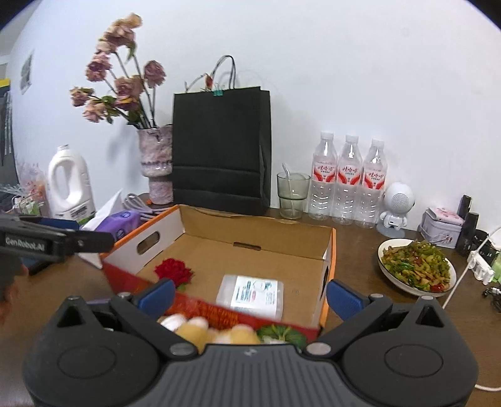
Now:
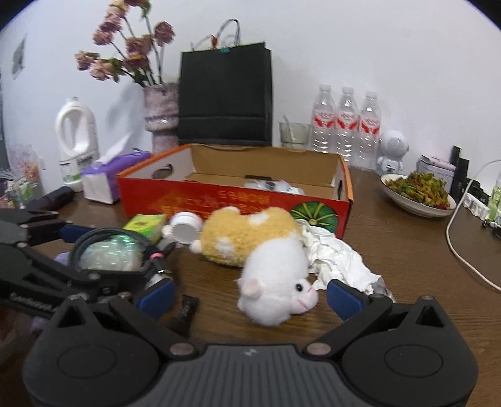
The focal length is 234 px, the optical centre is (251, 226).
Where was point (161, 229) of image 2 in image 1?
hidden
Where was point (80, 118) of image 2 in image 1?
[72, 168]
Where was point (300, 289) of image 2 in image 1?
out of view
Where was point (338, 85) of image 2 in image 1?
[342, 132]
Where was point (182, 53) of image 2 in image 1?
[175, 95]
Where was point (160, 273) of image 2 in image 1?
hidden
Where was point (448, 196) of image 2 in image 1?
[450, 268]
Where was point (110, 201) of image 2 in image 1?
[100, 266]
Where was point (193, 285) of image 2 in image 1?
hidden
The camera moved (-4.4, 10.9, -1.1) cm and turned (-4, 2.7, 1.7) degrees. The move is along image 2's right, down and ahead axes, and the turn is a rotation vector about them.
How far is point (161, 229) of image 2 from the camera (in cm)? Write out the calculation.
Same point in image 1: hidden, so can't triangulate
Depth by eye ≈ 29.6 cm
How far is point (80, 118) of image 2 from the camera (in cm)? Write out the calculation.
Same point in image 1: (72, 168)
Lens distortion: too large to triangulate
Depth by eye ≈ 42.4 cm
